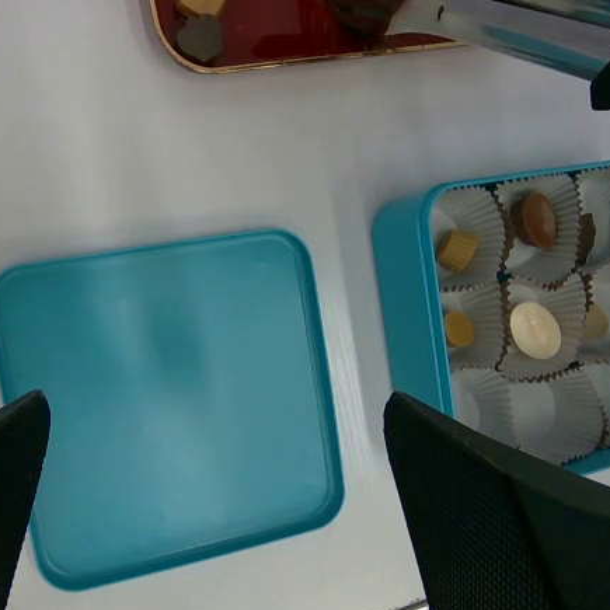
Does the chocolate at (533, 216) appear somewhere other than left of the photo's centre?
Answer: yes
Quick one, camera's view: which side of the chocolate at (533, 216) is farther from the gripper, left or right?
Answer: right
